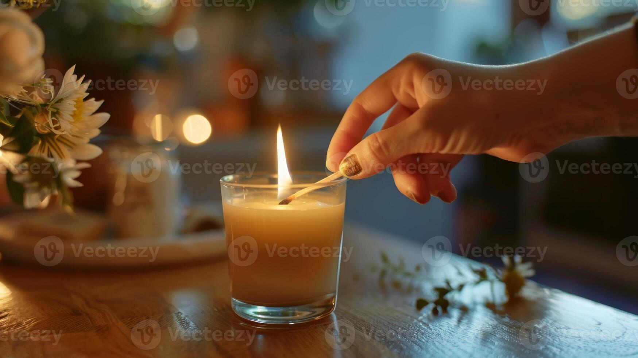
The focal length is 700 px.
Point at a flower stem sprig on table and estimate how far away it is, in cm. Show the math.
Pixel: (460, 283)
Edge pixels: (379, 283), (533, 274)
Size in pixels = sqrt((533 - 379)**2 + (283 - 274)**2) = 154 px
Real size ~ 10.7 cm
Depth = focal length * real size / size in pixels = 700 * 10.7 / 154 = 48.6 cm
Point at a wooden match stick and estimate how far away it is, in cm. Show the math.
Pixel: (312, 187)
Edge pixels: (279, 204), (341, 172)
Size in pixels = sqrt((341 - 279)**2 + (204 - 172)**2) = 70 px
Real size ~ 4.2 cm
Depth = focal length * real size / size in pixels = 700 * 4.2 / 70 = 42.0 cm
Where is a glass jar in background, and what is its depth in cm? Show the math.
Pixel: (144, 191)
Edge pixels: (139, 145), (147, 236)
Size in pixels = sqrt((147 - 139)**2 + (236 - 145)**2) = 91 px
Real size ~ 8.2 cm
Depth = focal length * real size / size in pixels = 700 * 8.2 / 91 = 63.1 cm
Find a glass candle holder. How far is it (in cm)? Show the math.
Pixel: (282, 247)
Edge pixels: (275, 174), (287, 323)
Size in pixels = sqrt((287 - 275)**2 + (323 - 174)**2) = 149 px
Real size ~ 9.0 cm
Depth = focal length * real size / size in pixels = 700 * 9.0 / 149 = 42.3 cm
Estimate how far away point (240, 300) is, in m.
0.437
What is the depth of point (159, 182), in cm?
63.3
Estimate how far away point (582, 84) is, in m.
0.421
